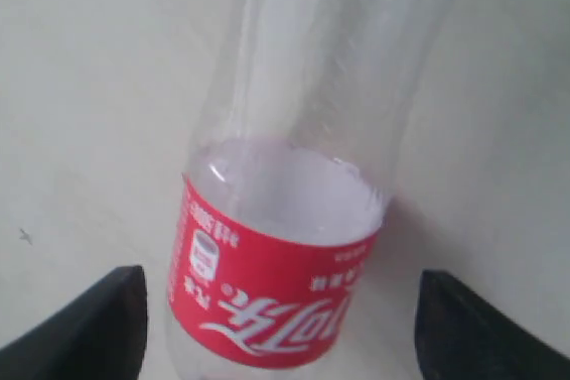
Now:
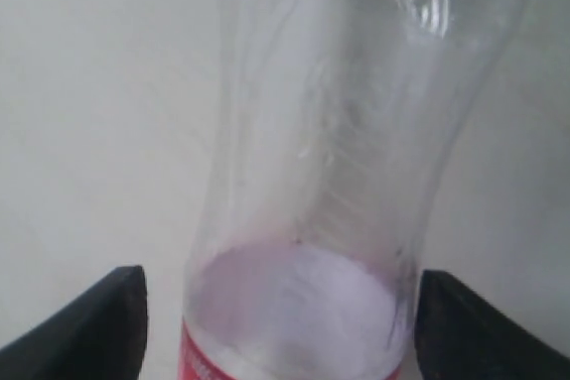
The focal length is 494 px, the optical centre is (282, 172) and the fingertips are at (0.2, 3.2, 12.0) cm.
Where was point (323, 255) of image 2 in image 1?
[316, 157]
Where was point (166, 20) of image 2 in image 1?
out of view
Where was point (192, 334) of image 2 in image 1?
[196, 186]
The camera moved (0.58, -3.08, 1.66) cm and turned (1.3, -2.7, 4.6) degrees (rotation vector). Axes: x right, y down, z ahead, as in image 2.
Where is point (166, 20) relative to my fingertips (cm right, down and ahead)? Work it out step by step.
In image 1: out of view, so can't triangulate
Depth by eye ≈ 15.8 cm
Right of the camera = (x − centre x) × depth ÷ focal length = (166 − 282) × 15.8 ÷ 494 = -3.7 cm
Down from the camera = (y − centre y) × depth ÷ focal length = (20 − 172) × 15.8 ÷ 494 = -4.9 cm
From the fingertips = (right, down, depth) − fingertips = (-3.7, -4.9, 15.8) − (0.2, 3.2, 12.0) = (-3.9, -8.1, 3.8) cm
Between the fingers? no
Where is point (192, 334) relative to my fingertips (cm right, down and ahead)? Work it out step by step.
In image 1: (196, 186)
Lens distortion: small
Corrected for the turn = (196, 186) rotated by (-1.3, 2.7, -4.6) degrees = (222, 203)
Shift in y = 203 − 334 = -131 px
Pixels from centre = 203 − 172 = 31 px
Depth = (focal length × move down − pixels from centre × move ahead) ÷ shift = (494 × (-3.08) − 31 × 1.66) ÷ (-131) = (-1521.52 − 51.46) ÷ (-131) = -1572.98 ÷ (-131) = 12.0 cm
Right of the camera = (x − centre x) × depth ÷ focal length = (192 − 282) × 12.0 ÷ 494 = -2.2 cm
Down from the camera = (y − centre y) × depth ÷ focal length = (334 − 172) × 12.0 ÷ 494 = 3.9 cm
From the fingertips = (right, down, depth) − fingertips = (-2.2, 3.9, 12.0) − (0.2, 3.2, 12.0) = (-2.4, 0.7, 0.0) cm
Between the fingers? maybe
